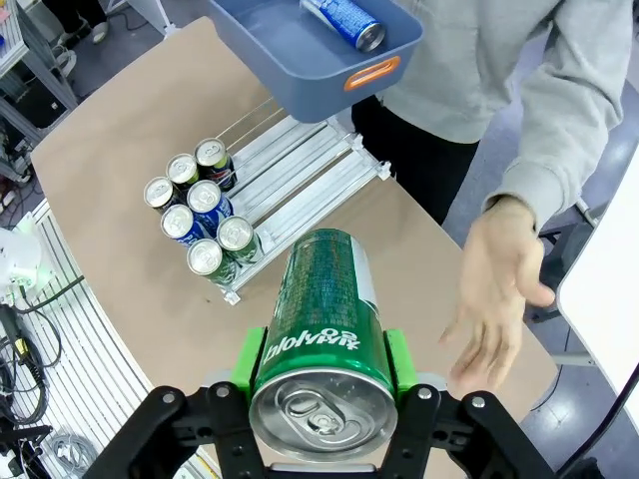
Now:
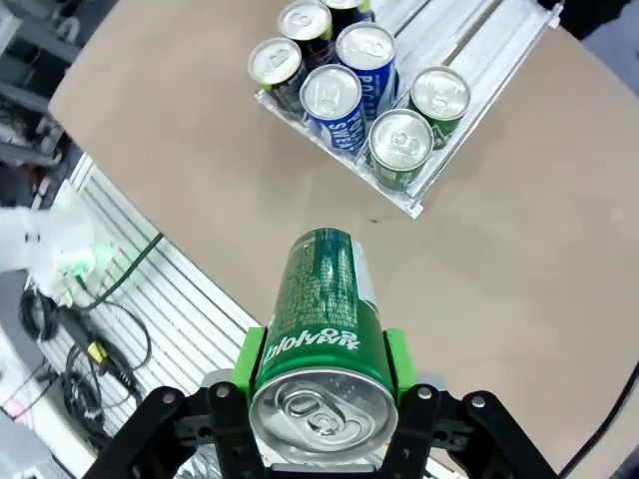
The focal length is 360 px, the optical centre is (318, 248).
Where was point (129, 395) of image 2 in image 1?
[36, 385]
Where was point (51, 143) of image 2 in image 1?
[24, 164]
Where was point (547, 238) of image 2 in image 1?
hidden
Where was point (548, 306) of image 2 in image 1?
hidden
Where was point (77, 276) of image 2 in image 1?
[21, 286]
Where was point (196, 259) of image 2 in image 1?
[99, 298]
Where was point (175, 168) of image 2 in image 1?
[101, 234]
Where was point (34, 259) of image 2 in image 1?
out of view
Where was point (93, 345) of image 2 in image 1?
[19, 341]
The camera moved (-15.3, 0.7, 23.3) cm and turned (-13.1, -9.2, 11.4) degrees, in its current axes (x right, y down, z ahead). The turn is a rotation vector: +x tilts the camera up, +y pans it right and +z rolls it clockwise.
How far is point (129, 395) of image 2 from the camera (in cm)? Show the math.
In image 1: (36, 385)
Lens distortion: too large to triangulate
Depth by eye ≈ 63.1 cm
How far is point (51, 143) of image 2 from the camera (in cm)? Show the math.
In image 1: (24, 164)
Lens distortion: too large to triangulate
Depth by eye ≈ 138.5 cm
